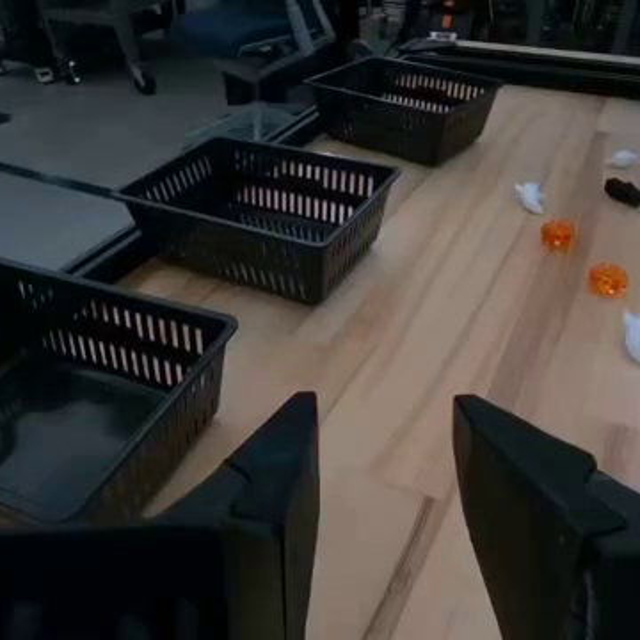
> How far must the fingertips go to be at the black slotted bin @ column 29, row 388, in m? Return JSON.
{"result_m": 0.265}
